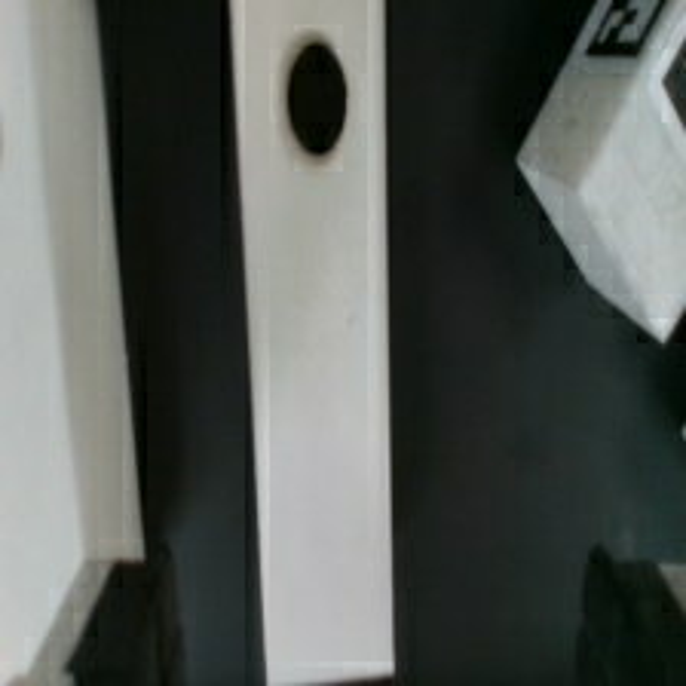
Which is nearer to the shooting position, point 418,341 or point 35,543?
point 35,543

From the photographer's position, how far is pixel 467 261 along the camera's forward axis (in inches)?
5.23

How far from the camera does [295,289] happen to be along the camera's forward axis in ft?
0.333

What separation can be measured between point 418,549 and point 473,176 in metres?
0.063

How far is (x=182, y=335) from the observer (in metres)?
0.134

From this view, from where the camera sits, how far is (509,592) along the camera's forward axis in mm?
147

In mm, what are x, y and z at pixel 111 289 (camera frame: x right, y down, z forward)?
(-62, -7, 127)

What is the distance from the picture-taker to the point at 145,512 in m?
0.141

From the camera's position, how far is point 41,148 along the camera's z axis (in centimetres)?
9.7

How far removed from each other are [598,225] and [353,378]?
5.3cm

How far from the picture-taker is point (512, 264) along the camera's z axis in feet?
0.437

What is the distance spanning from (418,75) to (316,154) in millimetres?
29

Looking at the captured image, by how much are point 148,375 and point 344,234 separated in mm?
67

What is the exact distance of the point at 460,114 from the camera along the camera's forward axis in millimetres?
127

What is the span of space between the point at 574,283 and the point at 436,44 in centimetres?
5.3

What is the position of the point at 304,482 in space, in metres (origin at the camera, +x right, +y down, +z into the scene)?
(-0.010, 0.018, 0.107)

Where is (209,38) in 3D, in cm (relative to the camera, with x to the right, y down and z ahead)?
(-3.5, -4.3, 12.3)

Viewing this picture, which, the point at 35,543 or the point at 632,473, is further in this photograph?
the point at 632,473

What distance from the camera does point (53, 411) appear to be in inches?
4.10

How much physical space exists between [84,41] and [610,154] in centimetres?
11.7

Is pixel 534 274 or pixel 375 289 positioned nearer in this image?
pixel 375 289
